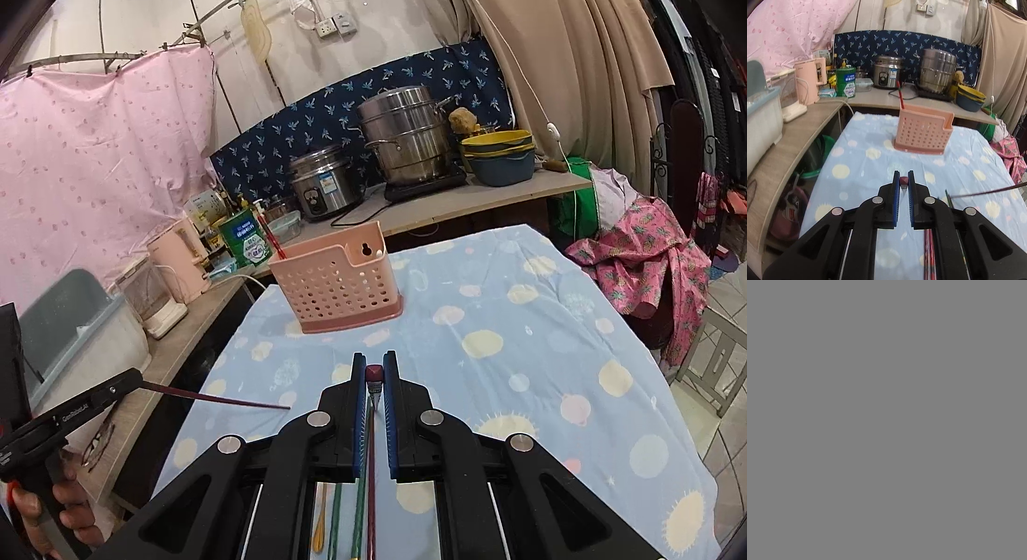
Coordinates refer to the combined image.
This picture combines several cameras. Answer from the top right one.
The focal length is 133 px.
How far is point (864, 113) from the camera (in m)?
0.743
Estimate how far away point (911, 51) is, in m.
1.001
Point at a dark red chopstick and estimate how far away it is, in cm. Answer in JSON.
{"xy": [903, 180], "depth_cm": 12.1}
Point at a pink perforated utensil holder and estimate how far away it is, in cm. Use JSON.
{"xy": [923, 135], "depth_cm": 41.5}
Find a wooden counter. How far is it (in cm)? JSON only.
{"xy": [795, 138], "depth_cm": 34.5}
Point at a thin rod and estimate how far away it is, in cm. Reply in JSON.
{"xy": [987, 192], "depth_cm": 33.7}
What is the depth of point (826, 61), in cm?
89.2
